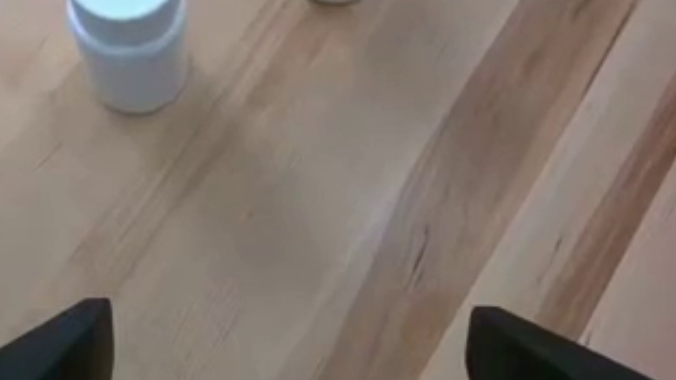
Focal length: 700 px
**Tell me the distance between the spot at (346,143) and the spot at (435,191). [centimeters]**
roughly 3.9 cm

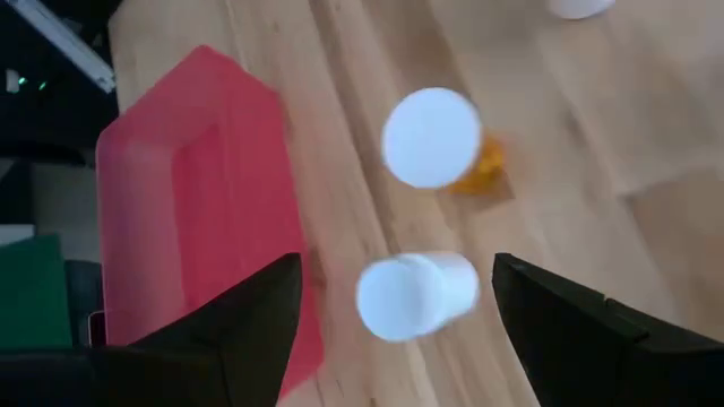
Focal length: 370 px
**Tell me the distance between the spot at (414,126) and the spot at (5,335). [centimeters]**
roughly 158.3 cm

